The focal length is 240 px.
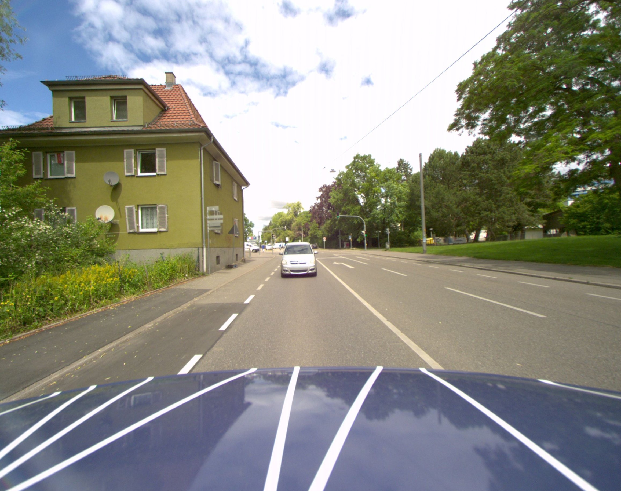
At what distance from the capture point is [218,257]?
545 inches

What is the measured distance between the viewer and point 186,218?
11.4 m

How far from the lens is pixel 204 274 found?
38.0 ft

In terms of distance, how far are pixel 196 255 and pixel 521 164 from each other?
656 inches

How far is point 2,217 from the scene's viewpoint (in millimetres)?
5092

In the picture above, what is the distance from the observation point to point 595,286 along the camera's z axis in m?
8.18

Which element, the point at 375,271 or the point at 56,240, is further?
the point at 375,271

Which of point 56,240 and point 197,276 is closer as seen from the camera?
point 56,240

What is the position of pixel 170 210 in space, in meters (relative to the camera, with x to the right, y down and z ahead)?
(-6.78, -1.69, 11.40)

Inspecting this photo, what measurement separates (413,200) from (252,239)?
111 ft

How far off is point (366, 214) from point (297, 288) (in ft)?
152

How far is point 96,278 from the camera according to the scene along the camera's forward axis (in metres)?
6.72

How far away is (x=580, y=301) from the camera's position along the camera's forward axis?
675cm

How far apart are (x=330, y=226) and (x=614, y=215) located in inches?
1872

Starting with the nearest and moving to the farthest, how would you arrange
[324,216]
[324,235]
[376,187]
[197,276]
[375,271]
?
[197,276]
[375,271]
[376,187]
[324,235]
[324,216]

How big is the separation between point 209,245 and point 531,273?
48.4ft

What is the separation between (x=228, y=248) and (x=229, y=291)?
7587 millimetres

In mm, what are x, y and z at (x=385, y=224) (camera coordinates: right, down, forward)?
(14494, -4172, 48891)

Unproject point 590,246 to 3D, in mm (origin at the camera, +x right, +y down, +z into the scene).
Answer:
(19258, 54, 18057)

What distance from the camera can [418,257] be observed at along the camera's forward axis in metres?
21.7

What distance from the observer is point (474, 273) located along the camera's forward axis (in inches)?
479

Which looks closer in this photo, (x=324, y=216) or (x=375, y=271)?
(x=375, y=271)

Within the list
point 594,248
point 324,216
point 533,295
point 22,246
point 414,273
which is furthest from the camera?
point 324,216
